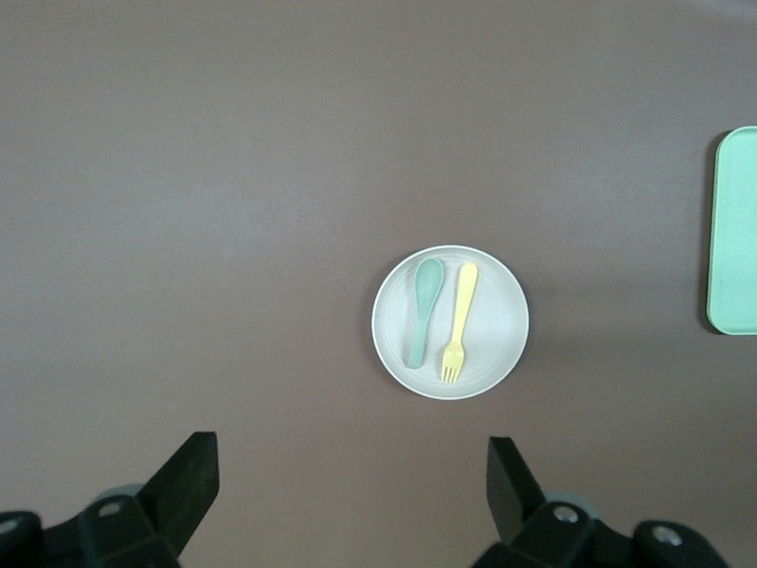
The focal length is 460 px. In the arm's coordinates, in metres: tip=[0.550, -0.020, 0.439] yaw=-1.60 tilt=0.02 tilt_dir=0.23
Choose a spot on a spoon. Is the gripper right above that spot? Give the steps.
Spoon: at (429, 275)
Going straight down, the gripper lands at: (377, 316)
Offset right in the image ≈ 0.069 m
Offset up in the image ≈ 0.052 m
Image right, in the arm's axes = (cos(yaw), sin(yaw)) = (cos(-1.60), sin(-1.60)) = (-0.029, -1.000)
Image up, in the arm's axes = (-sin(yaw), cos(yaw)) = (1.000, -0.029)
Move = offset right × image right + offset up × image up = 0.069 × (-0.029, -1.000) + 0.052 × (1.000, -0.029) = (0.050, -0.071) m
Target = tip + move = (0.550, -0.020) + (0.050, -0.071) = (0.600, -0.091) m
Length of the move = √(0.050² + (-0.071)²) = 0.087 m
Lined up (within 0.02 m)? 0.087 ≥ 0.02, so no
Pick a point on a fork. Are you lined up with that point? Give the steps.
Fork: at (453, 355)
Going straight down, the gripper lands at: (377, 316)
Offset right in the image ≈ 0.099 m
Offset up in the image ≈ -0.054 m
Image right, in the arm's axes = (cos(yaw), sin(yaw)) = (cos(-1.60), sin(-1.60)) = (-0.029, -1.000)
Image up, in the arm's axes = (-sin(yaw), cos(yaw)) = (1.000, -0.029)
Move = offset right × image right + offset up × image up = 0.099 × (-0.029, -1.000) + (-0.054) × (1.000, -0.029) = (-0.057, -0.097) m
Target = tip + move = (0.550, -0.020) + (-0.057, -0.097) = (0.493, -0.117) m
Length of the move = √((-0.057)² + (-0.097)²) = 0.113 m
Lined up (within 0.02 m)? 0.113 ≥ 0.02, so no
